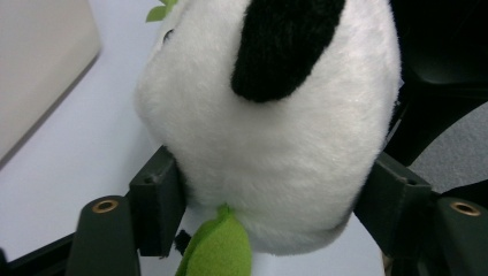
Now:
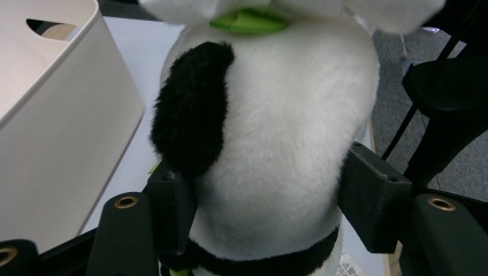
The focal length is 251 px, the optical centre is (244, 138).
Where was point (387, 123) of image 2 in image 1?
hidden
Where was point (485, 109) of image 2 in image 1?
[469, 86]
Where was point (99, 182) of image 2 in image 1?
[26, 118]
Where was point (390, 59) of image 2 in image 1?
hidden
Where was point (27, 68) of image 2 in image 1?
out of view
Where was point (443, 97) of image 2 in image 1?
[431, 71]
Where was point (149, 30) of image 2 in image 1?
out of view
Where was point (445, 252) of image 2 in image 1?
on the gripper
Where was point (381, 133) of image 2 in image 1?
hidden
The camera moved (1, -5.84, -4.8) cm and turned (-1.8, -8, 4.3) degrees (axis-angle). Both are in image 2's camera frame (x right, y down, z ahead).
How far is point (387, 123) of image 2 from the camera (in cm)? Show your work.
In image 1: hidden, so can't triangulate
Depth by eye ~ 119.2 cm
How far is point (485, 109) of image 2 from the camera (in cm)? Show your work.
In image 1: (469, 86)
Lens distortion: small
Corrected for the turn = (469, 86) rotated by (1.8, 8, -4.3) degrees = (538, 48)
Shift in y = 48 - 109 = -61 px
Pixels from centre = 48 - 138 = -90 px
Depth = (focal length * move down - pixels from centre * move ahead) / shift = (251 * (-5.84) - (-90) * (-4.8)) / (-61) = (-1465.84 - 432) / (-61) = -1897.84 / (-61) = 31.1 cm
